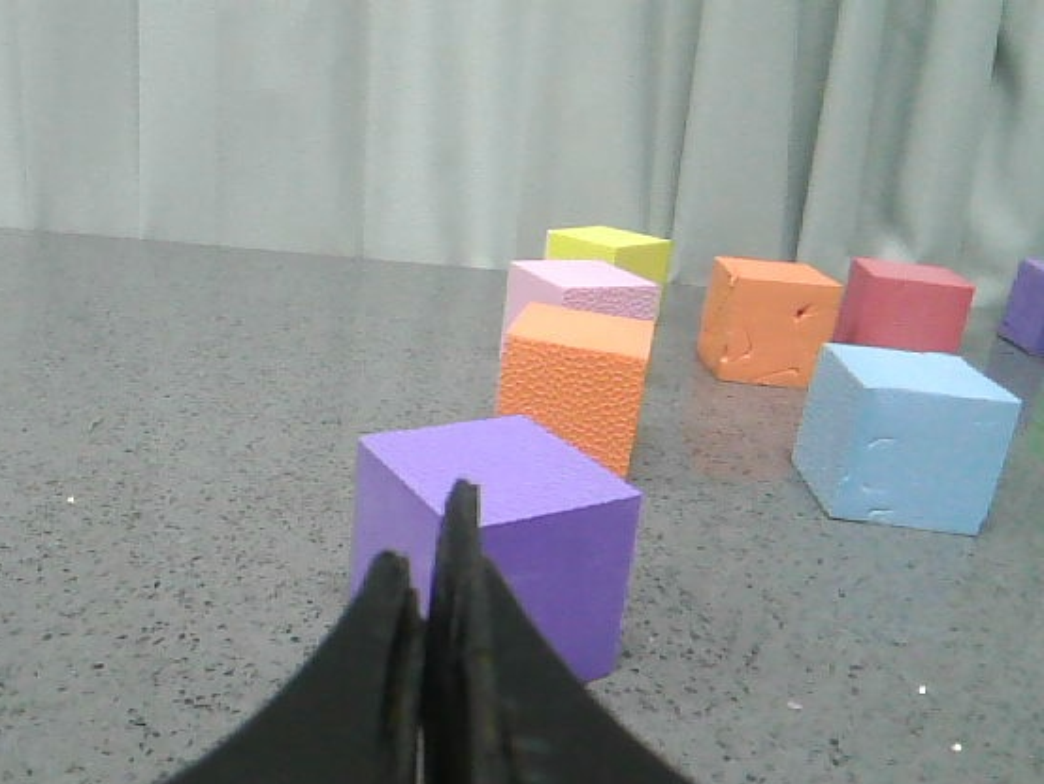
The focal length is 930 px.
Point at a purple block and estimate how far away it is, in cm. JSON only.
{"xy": [560, 517], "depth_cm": 24.0}
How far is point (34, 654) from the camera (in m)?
0.260
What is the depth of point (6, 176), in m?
0.744
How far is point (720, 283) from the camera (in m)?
0.553
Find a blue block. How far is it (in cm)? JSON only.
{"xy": [903, 438], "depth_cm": 37.2}
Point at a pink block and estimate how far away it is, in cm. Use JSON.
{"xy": [602, 287], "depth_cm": 48.5}
